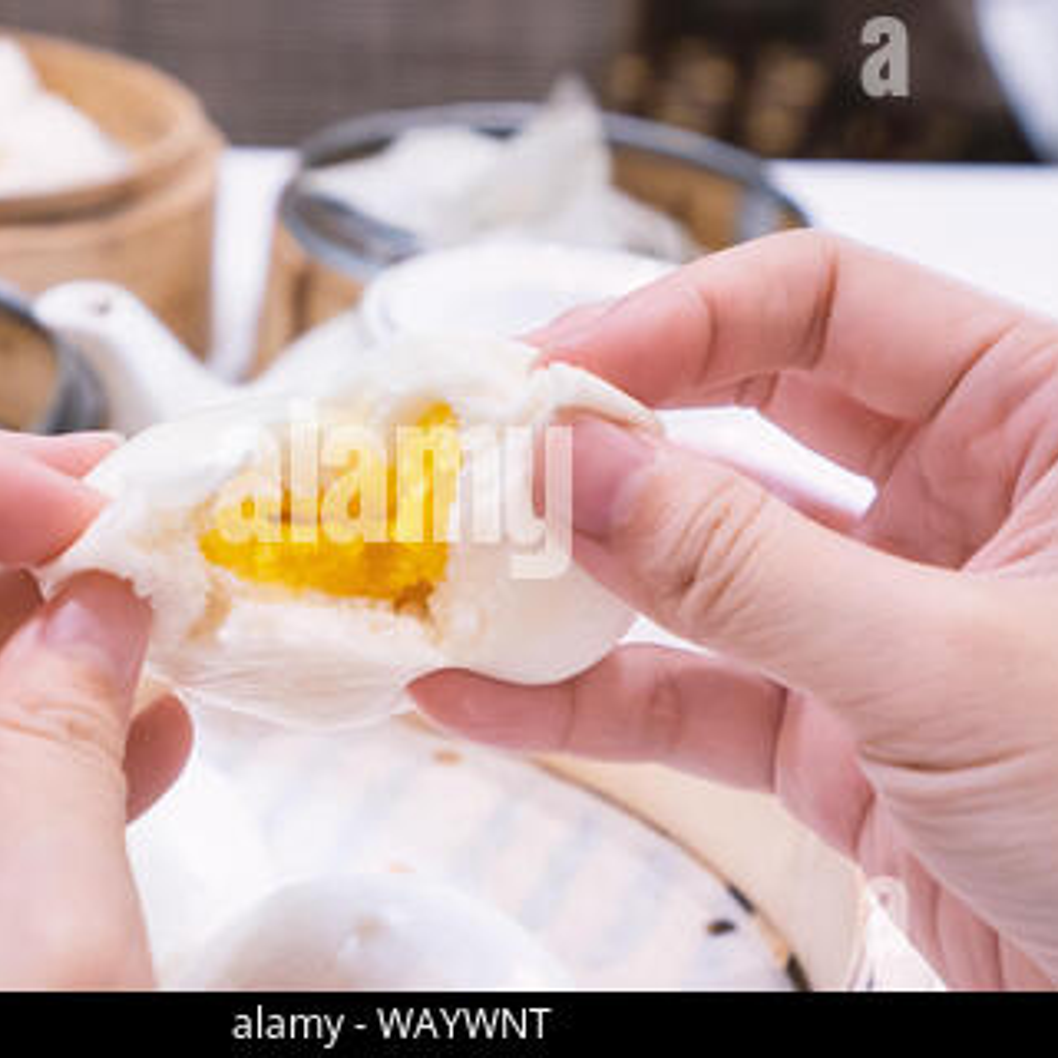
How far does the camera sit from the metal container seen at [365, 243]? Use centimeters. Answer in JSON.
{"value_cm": 56.2}
